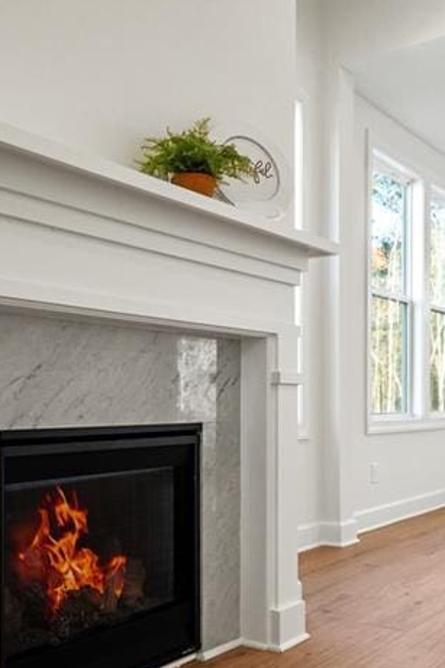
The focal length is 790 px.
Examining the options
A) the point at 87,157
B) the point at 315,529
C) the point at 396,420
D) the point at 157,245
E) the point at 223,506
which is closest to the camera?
the point at 87,157

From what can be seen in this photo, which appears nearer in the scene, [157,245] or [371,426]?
[157,245]

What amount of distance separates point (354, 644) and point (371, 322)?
277cm

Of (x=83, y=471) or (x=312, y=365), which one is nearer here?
(x=83, y=471)

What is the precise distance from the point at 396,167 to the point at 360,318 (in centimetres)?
129

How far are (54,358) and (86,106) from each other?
66 cm

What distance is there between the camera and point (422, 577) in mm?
3382

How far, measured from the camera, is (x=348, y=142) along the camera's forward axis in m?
4.50

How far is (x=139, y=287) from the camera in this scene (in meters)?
1.98

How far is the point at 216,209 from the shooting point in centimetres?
211

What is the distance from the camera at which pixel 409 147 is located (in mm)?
5450

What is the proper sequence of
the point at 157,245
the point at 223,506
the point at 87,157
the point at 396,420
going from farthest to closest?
the point at 396,420 > the point at 223,506 > the point at 157,245 > the point at 87,157

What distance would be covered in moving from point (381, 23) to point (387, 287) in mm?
1616

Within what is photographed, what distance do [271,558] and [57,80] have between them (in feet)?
4.84

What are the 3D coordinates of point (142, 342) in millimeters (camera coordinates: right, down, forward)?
(-215, 26, 2141)

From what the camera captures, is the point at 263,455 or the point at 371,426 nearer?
the point at 263,455

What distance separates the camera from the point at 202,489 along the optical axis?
2338 mm

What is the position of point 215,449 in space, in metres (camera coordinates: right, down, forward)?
(-0.02, 0.36, 2.40)

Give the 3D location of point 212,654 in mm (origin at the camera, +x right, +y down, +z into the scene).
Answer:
(-31, 966, 2289)

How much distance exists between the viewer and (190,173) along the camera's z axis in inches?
84.1

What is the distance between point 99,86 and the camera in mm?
2113

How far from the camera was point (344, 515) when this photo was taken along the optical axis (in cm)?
422

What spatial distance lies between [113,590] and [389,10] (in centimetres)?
347
